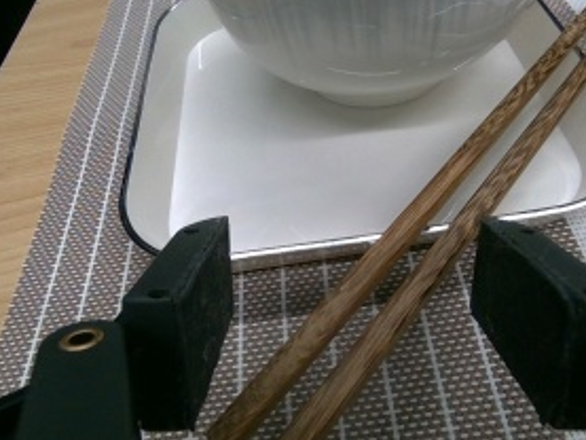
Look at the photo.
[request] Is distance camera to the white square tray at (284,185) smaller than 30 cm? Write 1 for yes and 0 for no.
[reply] 1
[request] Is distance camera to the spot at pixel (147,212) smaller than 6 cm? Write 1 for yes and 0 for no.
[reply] 0
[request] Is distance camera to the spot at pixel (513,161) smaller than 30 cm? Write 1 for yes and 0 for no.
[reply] 1
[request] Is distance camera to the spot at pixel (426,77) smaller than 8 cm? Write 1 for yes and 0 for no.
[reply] 0
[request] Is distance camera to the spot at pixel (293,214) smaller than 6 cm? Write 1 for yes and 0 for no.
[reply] 0
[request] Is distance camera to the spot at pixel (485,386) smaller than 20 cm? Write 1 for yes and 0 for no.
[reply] 1
